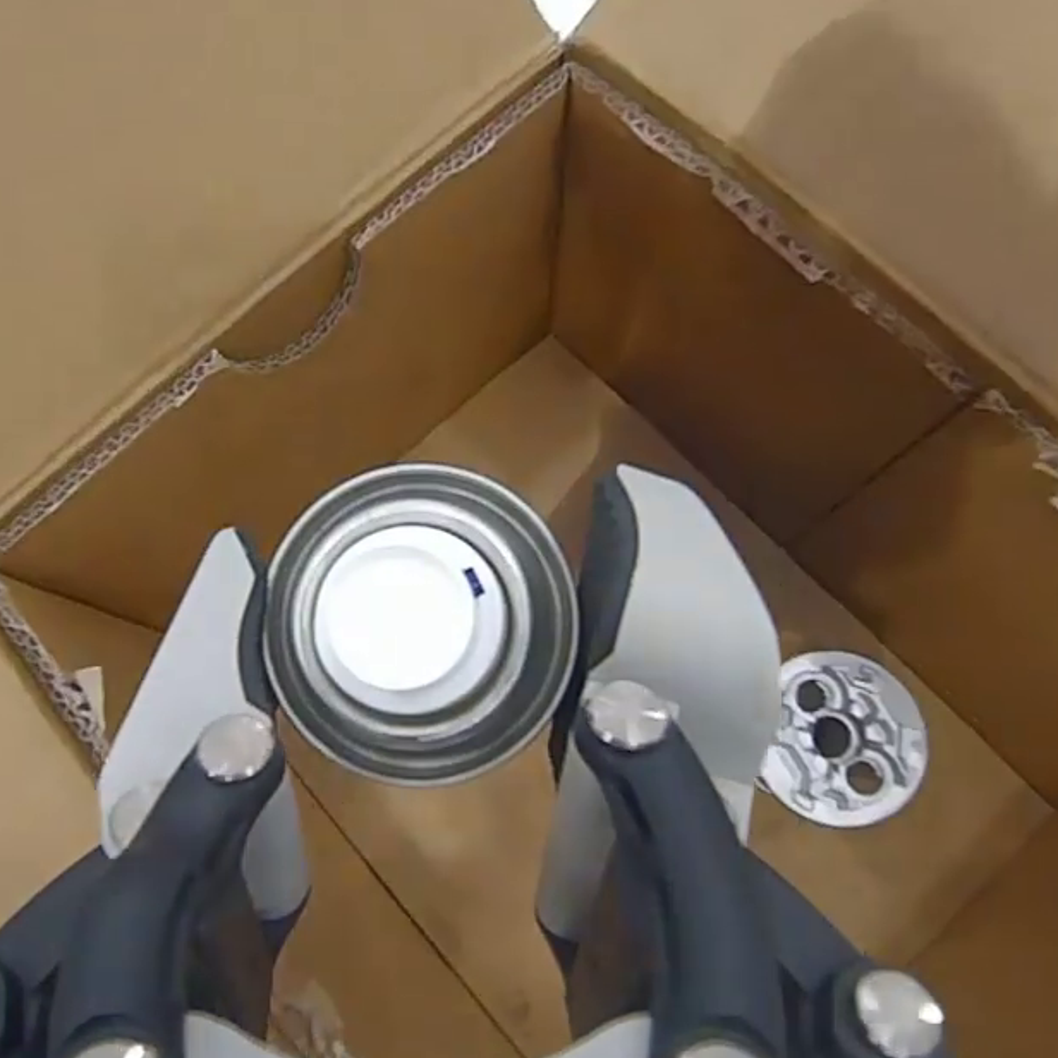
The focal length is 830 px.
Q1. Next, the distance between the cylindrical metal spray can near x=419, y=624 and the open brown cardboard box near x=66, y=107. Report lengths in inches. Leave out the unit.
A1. 6.7

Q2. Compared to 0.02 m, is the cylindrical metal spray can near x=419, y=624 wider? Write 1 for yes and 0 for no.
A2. 1

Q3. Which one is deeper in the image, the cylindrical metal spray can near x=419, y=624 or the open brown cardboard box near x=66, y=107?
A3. open brown cardboard box

